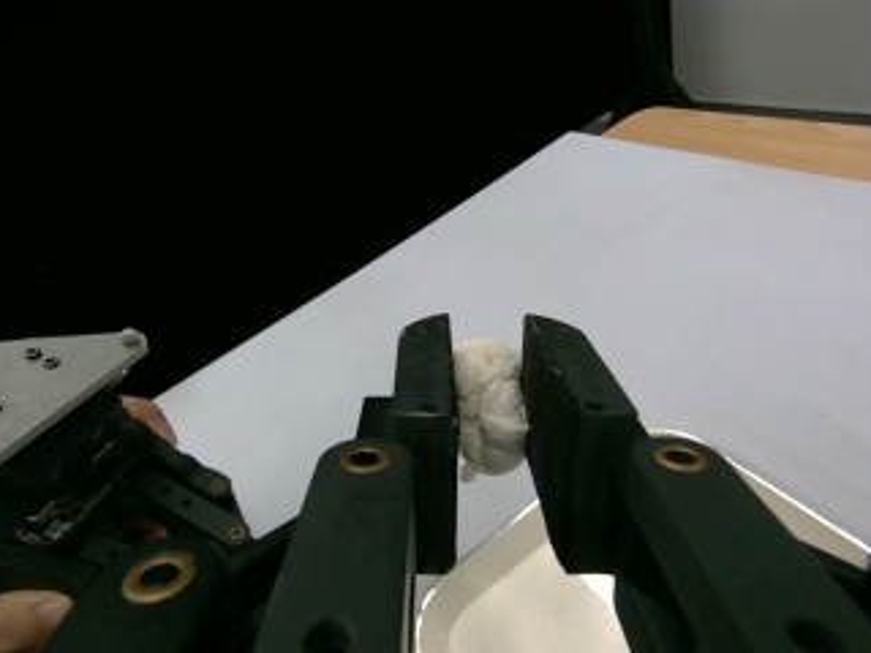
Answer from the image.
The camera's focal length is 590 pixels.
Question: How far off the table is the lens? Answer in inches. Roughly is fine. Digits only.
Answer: 9

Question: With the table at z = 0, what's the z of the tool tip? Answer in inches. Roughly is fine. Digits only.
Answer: 6

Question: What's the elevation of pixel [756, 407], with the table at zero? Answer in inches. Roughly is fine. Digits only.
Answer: 0

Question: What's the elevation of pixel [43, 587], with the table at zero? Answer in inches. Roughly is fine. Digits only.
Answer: 5

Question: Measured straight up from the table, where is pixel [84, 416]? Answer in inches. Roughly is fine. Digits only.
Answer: 6

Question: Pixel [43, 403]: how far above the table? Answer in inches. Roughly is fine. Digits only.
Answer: 7

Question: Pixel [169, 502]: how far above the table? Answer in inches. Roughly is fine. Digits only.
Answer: 5

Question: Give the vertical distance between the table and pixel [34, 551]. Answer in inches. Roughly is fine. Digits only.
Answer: 5

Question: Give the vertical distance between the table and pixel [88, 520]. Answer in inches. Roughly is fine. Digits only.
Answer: 5

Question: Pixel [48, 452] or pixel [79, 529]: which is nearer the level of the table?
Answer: pixel [79, 529]

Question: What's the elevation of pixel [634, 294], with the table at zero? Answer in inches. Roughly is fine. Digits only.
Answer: 0

